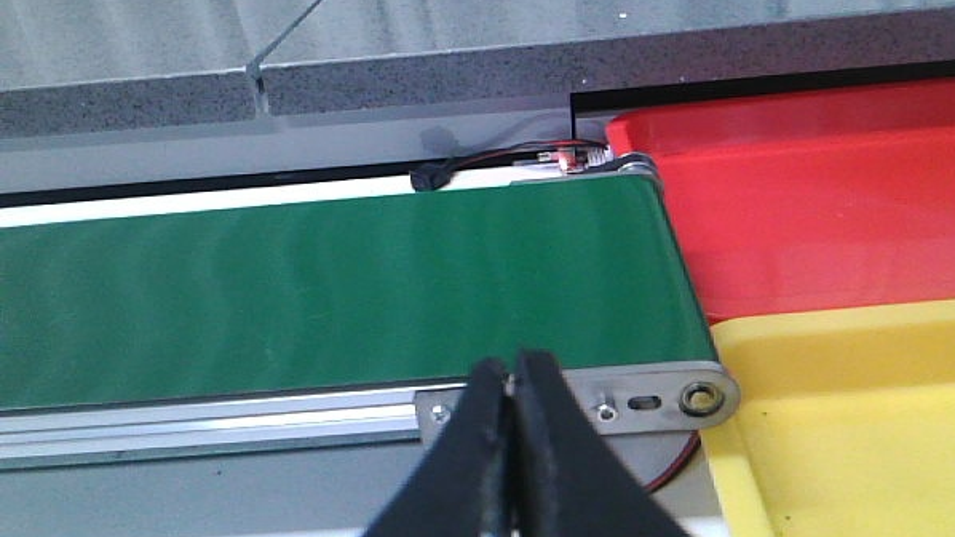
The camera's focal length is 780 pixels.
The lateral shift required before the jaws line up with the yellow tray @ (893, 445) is 0.154 m right.
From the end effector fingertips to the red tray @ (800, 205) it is 0.430 m.
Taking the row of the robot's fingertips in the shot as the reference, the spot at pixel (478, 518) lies below it.
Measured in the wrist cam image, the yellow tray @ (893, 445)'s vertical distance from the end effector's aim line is 0.136 m down.
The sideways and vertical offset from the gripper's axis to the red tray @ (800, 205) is 0.182 m right and 0.108 m down.
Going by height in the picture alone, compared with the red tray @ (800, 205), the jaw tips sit lower.
